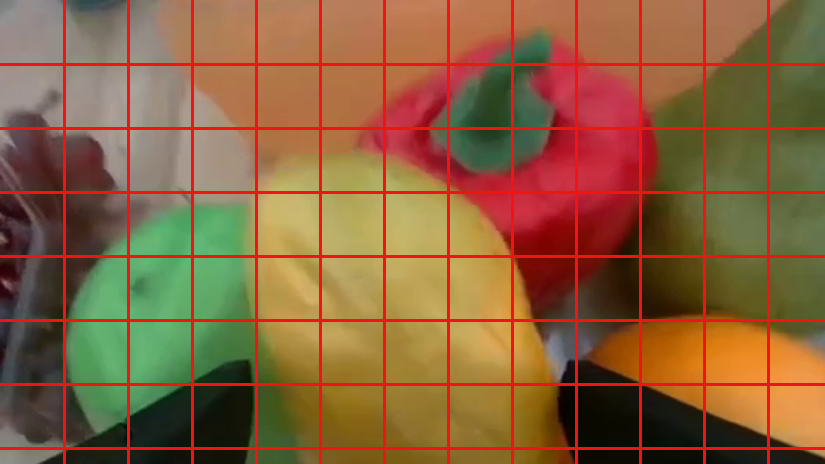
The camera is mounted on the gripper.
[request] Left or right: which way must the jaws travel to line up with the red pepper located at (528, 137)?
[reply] The answer is right.
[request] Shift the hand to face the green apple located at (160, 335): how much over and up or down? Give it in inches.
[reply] It needs 2.1 inches left and 0.3 inches up.
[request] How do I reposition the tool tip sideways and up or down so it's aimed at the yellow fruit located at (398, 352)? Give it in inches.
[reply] 0.1 inches left and 0.6 inches up should do it.
